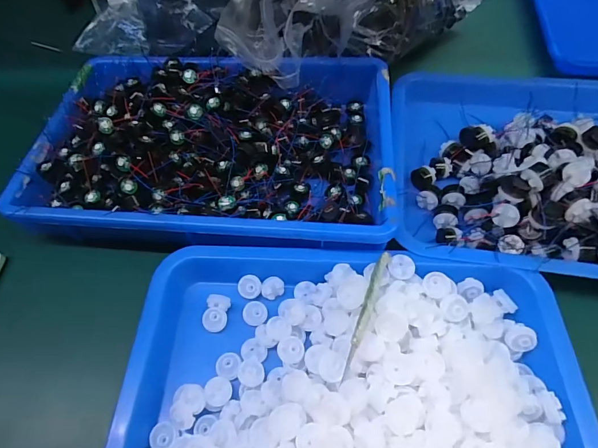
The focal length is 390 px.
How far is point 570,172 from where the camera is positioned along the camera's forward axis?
34.3 cm

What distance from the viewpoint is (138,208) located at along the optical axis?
1.136 ft

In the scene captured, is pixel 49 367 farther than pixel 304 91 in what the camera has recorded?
No

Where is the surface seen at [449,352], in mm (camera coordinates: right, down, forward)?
(105, 90, 280)

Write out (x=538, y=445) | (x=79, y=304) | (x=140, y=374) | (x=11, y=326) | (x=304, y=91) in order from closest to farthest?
(x=538, y=445)
(x=140, y=374)
(x=11, y=326)
(x=79, y=304)
(x=304, y=91)

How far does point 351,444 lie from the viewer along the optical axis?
0.819 feet

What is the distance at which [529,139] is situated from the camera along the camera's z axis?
0.39 meters

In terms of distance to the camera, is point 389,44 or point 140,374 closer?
point 140,374

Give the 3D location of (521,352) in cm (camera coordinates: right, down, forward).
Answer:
(17.1, 10.0, 31.4)

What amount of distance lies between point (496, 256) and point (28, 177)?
43.6 cm

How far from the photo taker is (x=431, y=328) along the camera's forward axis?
11.55 inches

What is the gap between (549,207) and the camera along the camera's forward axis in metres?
0.33

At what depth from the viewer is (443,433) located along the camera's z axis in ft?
0.81

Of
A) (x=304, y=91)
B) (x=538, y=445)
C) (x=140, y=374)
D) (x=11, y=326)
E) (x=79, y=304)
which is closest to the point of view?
(x=538, y=445)

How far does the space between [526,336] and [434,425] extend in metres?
0.11

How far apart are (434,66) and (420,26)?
0.327 ft

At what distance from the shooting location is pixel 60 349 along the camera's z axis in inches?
14.25

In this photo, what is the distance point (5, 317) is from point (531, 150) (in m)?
0.51

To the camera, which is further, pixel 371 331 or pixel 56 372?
pixel 56 372

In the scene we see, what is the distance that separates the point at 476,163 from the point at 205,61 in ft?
1.06

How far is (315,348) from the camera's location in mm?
302

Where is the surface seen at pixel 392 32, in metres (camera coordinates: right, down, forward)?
(0.104, -0.215, 0.445)

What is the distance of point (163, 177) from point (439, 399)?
30.3 cm
